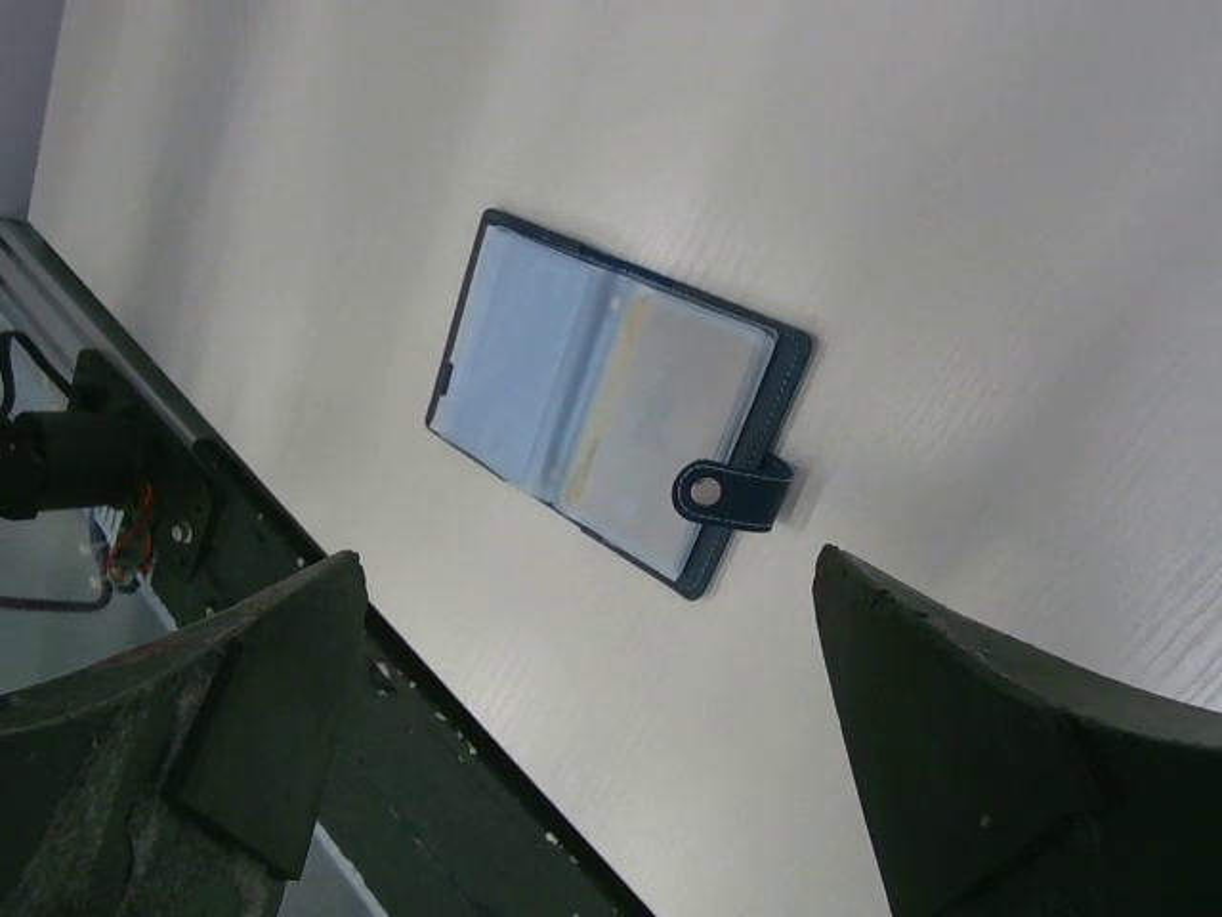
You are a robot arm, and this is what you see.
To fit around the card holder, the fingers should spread 4.0 in.
